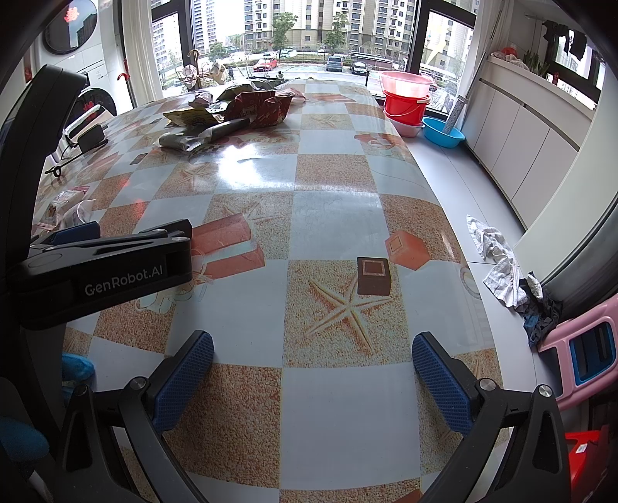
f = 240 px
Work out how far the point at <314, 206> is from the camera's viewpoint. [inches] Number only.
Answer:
6.6
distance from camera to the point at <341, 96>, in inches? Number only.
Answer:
13.6
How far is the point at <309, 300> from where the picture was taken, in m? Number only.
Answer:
0.128
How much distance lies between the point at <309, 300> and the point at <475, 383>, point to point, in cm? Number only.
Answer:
9.1
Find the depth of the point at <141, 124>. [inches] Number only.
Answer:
12.5
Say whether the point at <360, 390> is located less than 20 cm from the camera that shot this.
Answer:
yep
